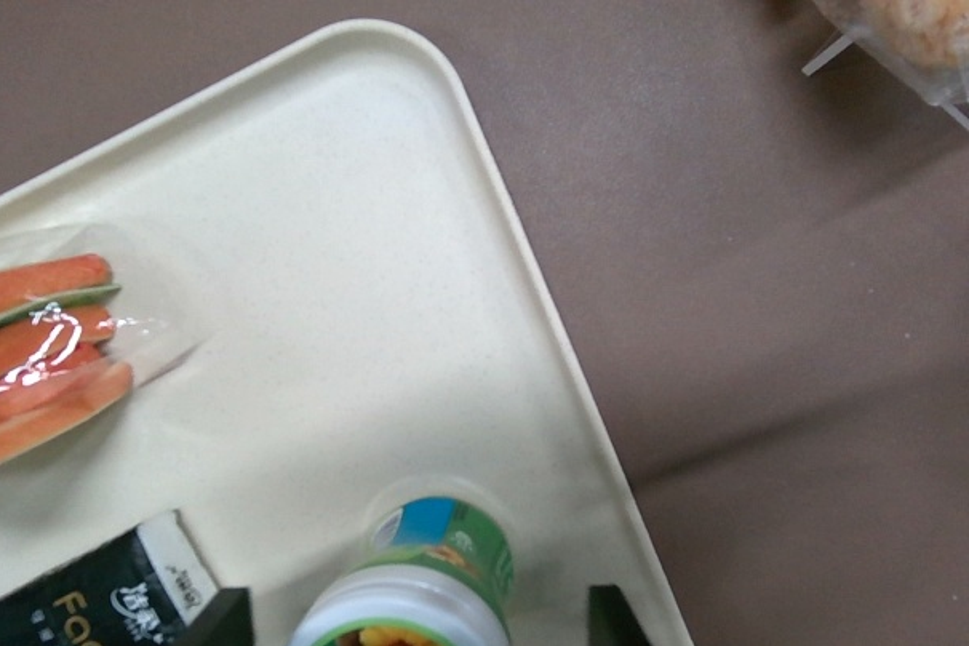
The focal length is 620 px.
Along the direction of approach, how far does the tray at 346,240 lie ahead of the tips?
6.5 centimetres
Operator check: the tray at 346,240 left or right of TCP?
Left
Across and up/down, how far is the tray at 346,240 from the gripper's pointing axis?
3.0 centimetres left; 9.4 centimetres up
